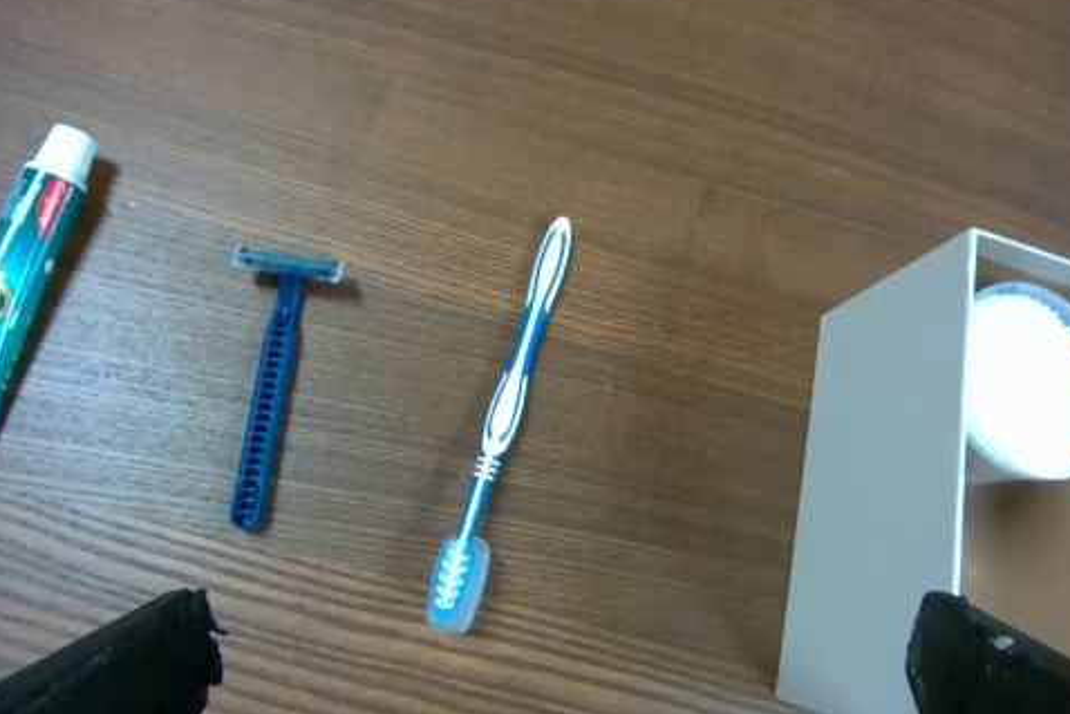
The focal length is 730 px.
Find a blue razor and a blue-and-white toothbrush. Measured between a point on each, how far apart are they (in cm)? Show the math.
Blue razor: at (292, 267), depth ≈ 29.8 cm
Blue-and-white toothbrush: at (462, 569), depth ≈ 27.6 cm
Gap in the image plane ≈ 13.9 cm
Depth gap = 29.8 - 27.6 = 2.2 cm
Straight-line distance = √(gap in the image plane² + depth gap²) = √(13.9² + 2.2²) = 14.1 cm
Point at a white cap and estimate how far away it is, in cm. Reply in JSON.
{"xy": [68, 146], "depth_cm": 28.6}
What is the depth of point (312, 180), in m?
0.33
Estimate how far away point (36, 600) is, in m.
0.26
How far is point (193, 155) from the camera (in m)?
0.32
